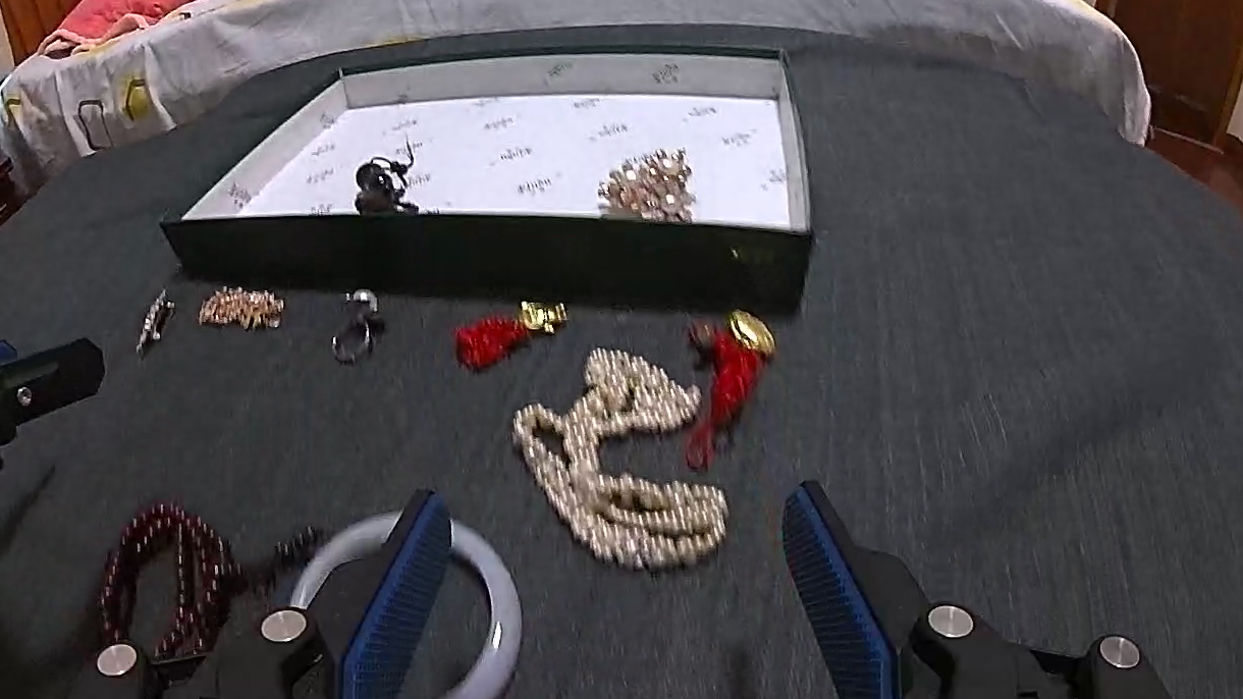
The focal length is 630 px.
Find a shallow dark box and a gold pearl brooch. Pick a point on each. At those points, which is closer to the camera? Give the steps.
Shallow dark box: pixel (487, 262), depth ≈ 24.8 cm
Gold pearl brooch: pixel (647, 187), depth ≈ 27.9 cm
Compare the depths: 24.8 < 27.9
Answer: shallow dark box
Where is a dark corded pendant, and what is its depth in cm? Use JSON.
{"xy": [380, 187], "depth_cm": 30.7}
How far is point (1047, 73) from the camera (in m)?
0.483
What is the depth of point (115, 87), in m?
0.730
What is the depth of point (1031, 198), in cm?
29.2
